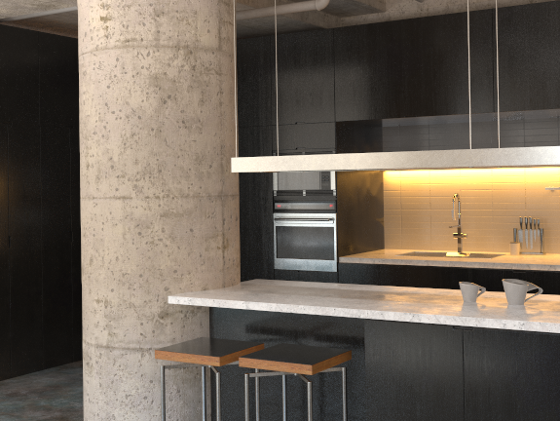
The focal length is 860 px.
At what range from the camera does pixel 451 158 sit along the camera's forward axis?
15.0 feet

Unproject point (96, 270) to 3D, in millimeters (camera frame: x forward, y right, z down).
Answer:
(5567, -1178, 384)

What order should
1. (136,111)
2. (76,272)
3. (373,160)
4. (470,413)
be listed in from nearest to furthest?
(470,413) < (373,160) < (136,111) < (76,272)

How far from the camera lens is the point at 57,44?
7.83 meters

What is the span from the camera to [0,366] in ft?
24.0

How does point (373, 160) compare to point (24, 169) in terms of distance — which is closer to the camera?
point (373, 160)

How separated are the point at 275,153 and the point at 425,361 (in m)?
3.96

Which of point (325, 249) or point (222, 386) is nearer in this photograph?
point (222, 386)

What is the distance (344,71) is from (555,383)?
13.7 ft

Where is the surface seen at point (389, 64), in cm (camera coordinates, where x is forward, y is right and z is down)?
(747, 95, -127)

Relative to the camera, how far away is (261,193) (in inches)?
323

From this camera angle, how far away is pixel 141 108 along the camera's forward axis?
5397mm

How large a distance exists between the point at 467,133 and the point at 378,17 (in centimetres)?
152

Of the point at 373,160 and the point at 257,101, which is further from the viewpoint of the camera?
the point at 257,101

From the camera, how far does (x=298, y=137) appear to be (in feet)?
26.1

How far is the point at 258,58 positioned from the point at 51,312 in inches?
119

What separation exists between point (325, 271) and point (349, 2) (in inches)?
99.6

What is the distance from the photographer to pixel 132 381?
5465 mm

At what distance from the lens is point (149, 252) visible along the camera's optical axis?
214 inches

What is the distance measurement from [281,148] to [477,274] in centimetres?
216

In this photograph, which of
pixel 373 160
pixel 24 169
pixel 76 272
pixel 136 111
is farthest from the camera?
pixel 76 272

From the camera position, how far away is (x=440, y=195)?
833cm

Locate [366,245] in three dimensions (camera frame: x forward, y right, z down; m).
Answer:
(8.32, 0.83, 0.33)
